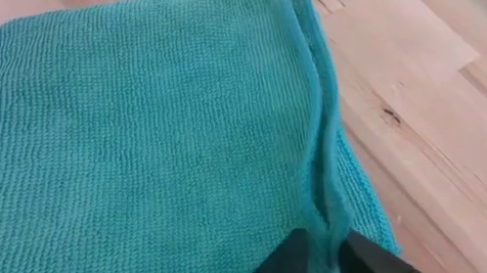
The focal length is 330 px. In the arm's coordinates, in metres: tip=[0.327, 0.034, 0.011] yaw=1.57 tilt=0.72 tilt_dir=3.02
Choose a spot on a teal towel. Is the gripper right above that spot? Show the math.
Teal towel: at (164, 153)
Going straight down, the gripper lands at: (313, 247)
Error right in the image ≈ -0.060 m
Error up in the image ≈ 0.037 m
Image right, in the arm's axes = (cos(yaw), sin(yaw)) = (cos(1.57), sin(1.57)) = (0.001, 1.000)
Image up, in the arm's axes = (-sin(yaw), cos(yaw)) = (-1.000, 0.001)
Move = error right × image right + error up × image up = -0.060 × (0.001, 1.000) + 0.037 × (-1.000, 0.001) = (-0.037, -0.060) m
Target = tip + move = (0.327, 0.034) + (-0.037, -0.060) = (0.290, -0.026) m
Length of the move = √((-0.037)² + (-0.060)²) = 0.070 m
Lined up (within 0.02 m)? 0.070 ≥ 0.02, so no
